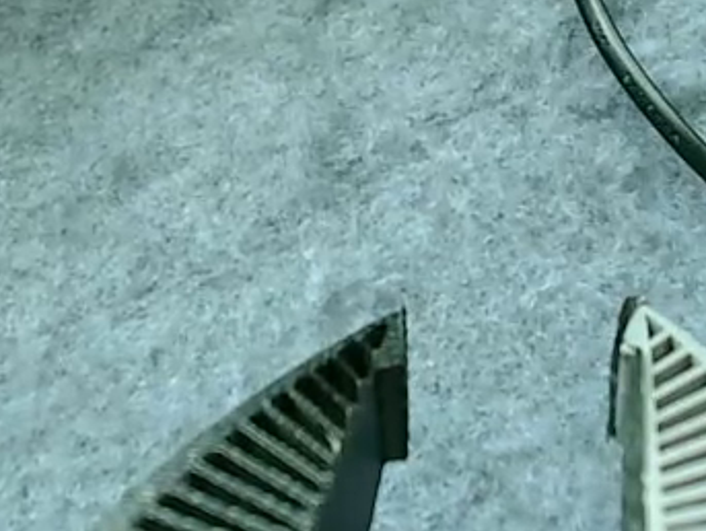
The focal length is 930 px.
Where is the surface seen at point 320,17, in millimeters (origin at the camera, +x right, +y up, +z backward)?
(-8, 61, -227)

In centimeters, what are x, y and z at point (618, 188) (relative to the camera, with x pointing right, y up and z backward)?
(5.4, 1.6, -18.4)

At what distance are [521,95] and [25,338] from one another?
12.2 centimetres

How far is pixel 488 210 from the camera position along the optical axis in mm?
192

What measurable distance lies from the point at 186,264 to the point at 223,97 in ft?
0.144

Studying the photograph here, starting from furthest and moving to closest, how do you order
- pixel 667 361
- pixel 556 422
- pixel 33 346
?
pixel 33 346 > pixel 556 422 > pixel 667 361

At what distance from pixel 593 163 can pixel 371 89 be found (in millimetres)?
56

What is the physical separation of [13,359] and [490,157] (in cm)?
11.4

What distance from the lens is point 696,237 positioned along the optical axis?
0.174 metres

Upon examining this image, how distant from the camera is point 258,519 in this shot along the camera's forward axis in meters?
0.097

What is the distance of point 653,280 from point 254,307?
8.2 cm

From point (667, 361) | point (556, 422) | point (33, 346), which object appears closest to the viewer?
point (667, 361)

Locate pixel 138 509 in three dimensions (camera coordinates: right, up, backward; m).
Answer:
(-0.021, -0.024, -0.098)

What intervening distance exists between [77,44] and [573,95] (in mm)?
134

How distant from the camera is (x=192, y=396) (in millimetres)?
196

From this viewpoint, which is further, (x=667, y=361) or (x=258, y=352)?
(x=258, y=352)

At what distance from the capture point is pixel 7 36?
26.2 centimetres

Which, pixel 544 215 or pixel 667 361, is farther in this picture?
pixel 544 215

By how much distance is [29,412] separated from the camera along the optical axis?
208mm

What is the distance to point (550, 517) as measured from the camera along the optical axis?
164 mm

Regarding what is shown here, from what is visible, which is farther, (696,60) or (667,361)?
(696,60)

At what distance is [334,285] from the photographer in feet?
0.644

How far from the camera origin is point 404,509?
17.4cm
